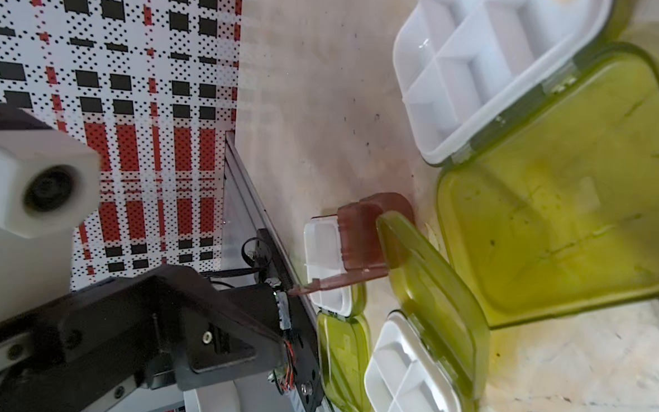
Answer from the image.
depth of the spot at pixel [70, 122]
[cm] 54.5 centimetres
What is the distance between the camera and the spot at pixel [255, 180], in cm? 49.6 centimetres
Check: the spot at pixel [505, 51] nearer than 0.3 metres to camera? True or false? true
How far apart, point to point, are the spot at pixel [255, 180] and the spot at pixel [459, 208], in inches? 14.1 inches
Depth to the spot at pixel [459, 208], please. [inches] 6.8 inches
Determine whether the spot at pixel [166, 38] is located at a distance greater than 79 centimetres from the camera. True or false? false
